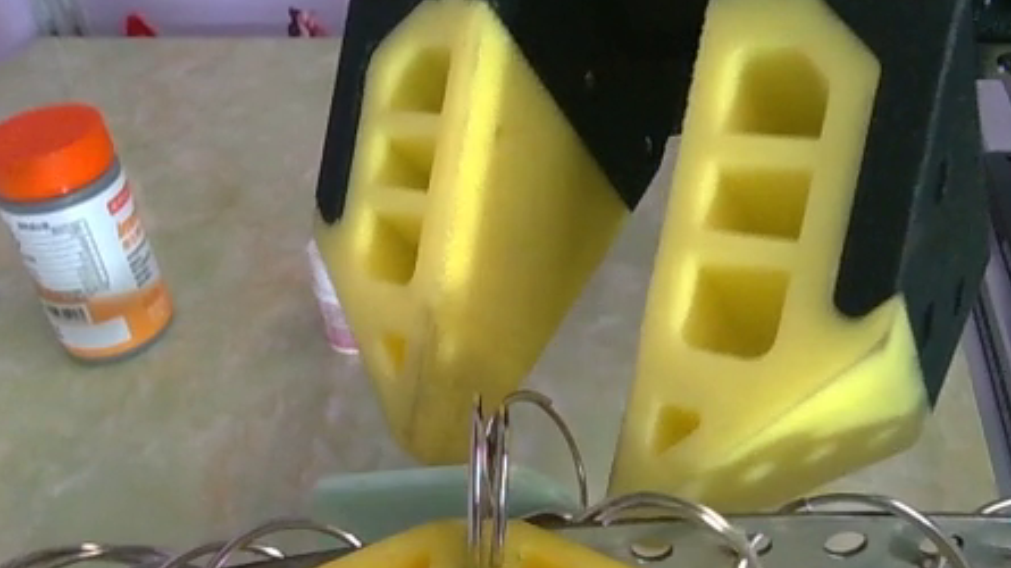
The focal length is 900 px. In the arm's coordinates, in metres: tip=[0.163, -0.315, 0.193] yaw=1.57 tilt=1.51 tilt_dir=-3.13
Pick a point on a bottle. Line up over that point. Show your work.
Bottle: at (51, 166)
Where the gripper would land: (473, 512)
Error right in the picture ≈ -0.182 m
Error up in the picture ≈ 0.247 m
Picture right, in the arm's axes = (cos(yaw), sin(yaw)) = (cos(1.57), sin(1.57)) = (0.001, 1.000)
Picture up, in the arm's axes = (-sin(yaw), cos(yaw)) = (-1.000, 0.001)
Move = error right × picture right + error up × picture up = -0.182 × (0.001, 1.000) + 0.247 × (-1.000, 0.001) = (-0.247, -0.182) m
Target = tip + move = (0.163, -0.315) + (-0.247, -0.182) = (-0.084, -0.497) m
Distance to move = √((-0.247)² + (-0.182)²) = 0.307 m
Lined up to begin with (within 0.02 m)? 0.307 ≥ 0.02, so no
